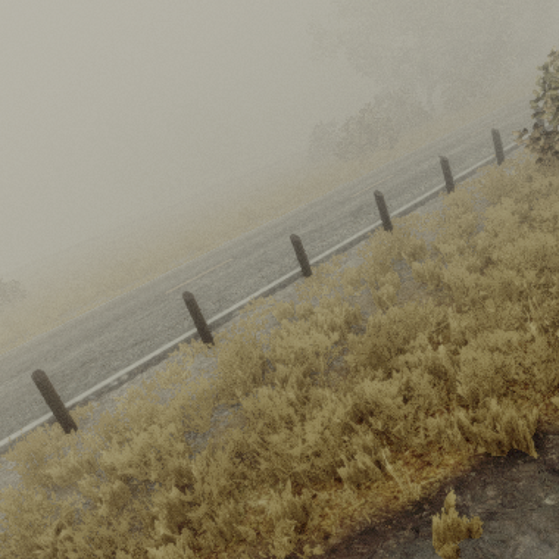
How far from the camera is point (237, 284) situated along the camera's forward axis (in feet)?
35.5

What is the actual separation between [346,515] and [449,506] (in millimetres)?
869

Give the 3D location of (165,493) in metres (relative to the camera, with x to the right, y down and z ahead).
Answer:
(-1.07, 2.02, 4.30)

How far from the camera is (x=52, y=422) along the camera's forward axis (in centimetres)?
735

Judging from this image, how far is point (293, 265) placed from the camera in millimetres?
10793

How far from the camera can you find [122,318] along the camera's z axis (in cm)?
1151

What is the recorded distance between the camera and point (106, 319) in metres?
12.0

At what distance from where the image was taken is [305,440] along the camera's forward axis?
4.57 metres

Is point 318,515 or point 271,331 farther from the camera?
point 271,331

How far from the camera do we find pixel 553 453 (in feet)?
12.2

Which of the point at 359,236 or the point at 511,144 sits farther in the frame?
the point at 511,144

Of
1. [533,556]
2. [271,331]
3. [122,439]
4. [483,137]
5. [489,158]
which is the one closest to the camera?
[533,556]

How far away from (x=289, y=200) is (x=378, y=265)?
16386mm

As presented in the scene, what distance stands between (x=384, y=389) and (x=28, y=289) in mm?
28099

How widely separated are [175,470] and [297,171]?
3281cm

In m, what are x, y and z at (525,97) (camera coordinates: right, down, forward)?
(13.68, -9.99, 26.89)

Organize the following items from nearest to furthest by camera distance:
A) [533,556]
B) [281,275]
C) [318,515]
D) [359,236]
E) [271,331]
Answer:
[533,556], [318,515], [271,331], [281,275], [359,236]

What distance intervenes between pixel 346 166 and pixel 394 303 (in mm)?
20118

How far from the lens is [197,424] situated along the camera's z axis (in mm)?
5524

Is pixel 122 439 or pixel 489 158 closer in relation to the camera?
pixel 122 439

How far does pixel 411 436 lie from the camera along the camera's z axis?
4273 mm

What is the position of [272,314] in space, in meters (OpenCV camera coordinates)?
(-0.11, 0.61, 8.04)
